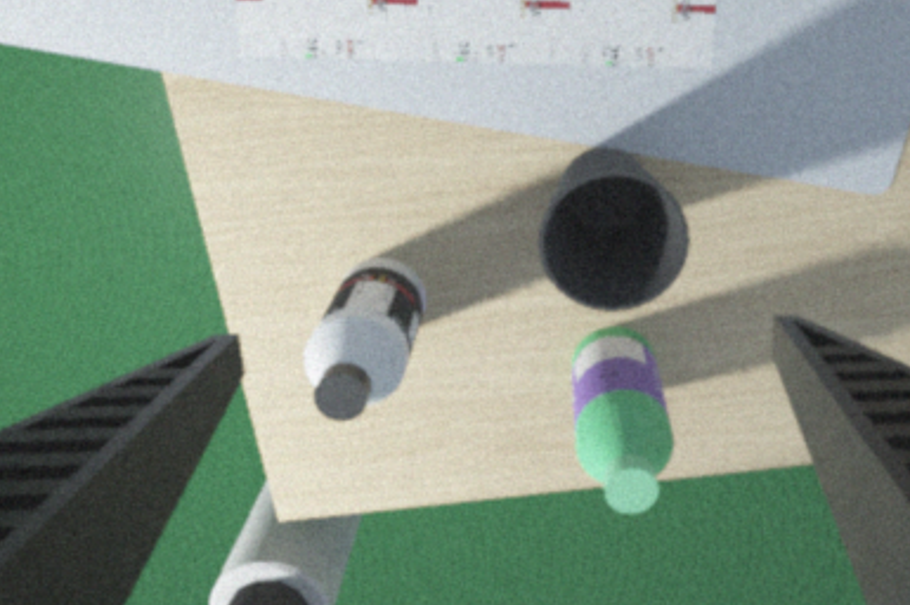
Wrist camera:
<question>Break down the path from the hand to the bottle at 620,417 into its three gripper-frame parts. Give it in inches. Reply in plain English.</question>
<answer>1.8 inches right, 8.6 inches down and 12.3 inches forward to get there.</answer>
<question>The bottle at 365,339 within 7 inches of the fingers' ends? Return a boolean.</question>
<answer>False</answer>
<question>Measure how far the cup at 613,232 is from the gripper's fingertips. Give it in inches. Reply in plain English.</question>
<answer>17.0 inches.</answer>
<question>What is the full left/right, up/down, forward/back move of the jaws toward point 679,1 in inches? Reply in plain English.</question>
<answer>3.3 inches right, 0.5 inches up and 16.4 inches forward to get there.</answer>
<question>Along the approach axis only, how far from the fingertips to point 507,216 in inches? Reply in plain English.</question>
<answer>Point 507,216: 16.4 inches.</answer>
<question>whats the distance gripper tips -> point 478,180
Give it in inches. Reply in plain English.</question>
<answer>It measures 17.0 inches.</answer>
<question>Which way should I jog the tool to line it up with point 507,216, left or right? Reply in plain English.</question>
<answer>Looks like left.</answer>
